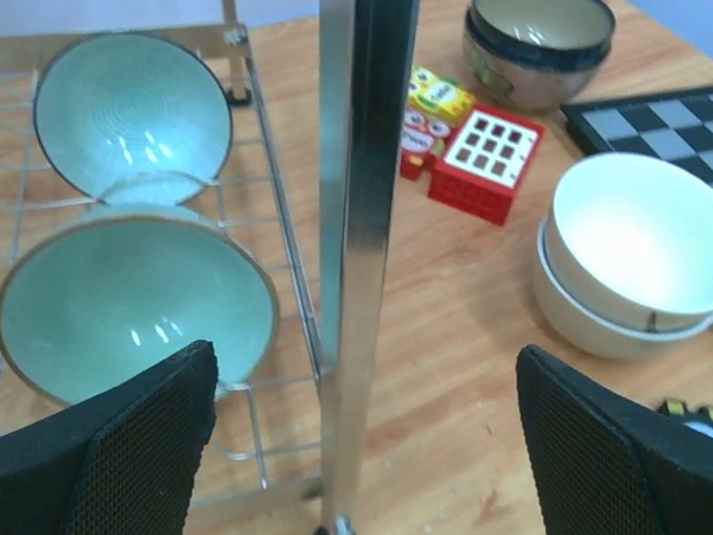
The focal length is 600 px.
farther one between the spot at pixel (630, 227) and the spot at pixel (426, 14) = the spot at pixel (426, 14)
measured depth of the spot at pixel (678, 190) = 0.366 metres
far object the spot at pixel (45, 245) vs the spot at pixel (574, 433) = the spot at pixel (45, 245)
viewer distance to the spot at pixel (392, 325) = 0.394 metres
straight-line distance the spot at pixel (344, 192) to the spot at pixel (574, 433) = 0.059 metres
